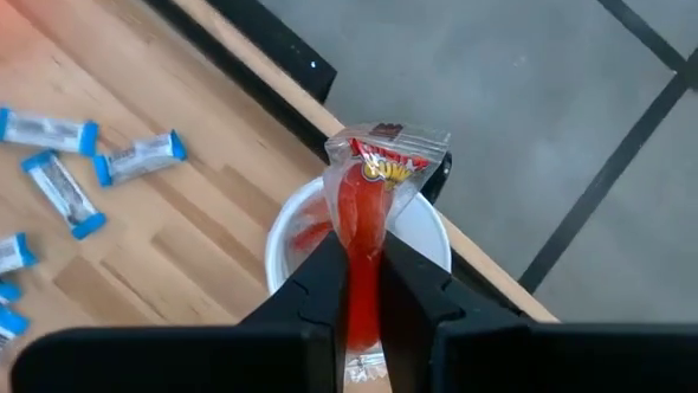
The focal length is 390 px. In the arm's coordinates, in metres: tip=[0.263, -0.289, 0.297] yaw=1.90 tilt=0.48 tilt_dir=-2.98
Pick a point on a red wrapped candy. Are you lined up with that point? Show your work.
Red wrapped candy: at (368, 210)
Going straight down, the gripper lands at: (313, 229)
Offset right in the picture ≈ -0.002 m
Offset up in the picture ≈ 0.009 m
Picture right, in the arm's axes = (cos(yaw), sin(yaw)) = (cos(1.90), sin(1.90)) = (-0.323, 0.946)
Picture up, in the arm's axes = (-sin(yaw), cos(yaw)) = (-0.946, -0.323)
Move = offset right × picture right + offset up × picture up = -0.002 × (-0.323, 0.946) + 0.009 × (-0.946, -0.323) = (-0.008, -0.005) m
Goal = tip + move = (0.263, -0.289) + (-0.008, -0.005) = (0.255, -0.294) m
Length of the move = √((-0.008)² + (-0.005)²) = 0.009 m
Lined up (within 0.02 m)? 0.009 < 0.02, so yes
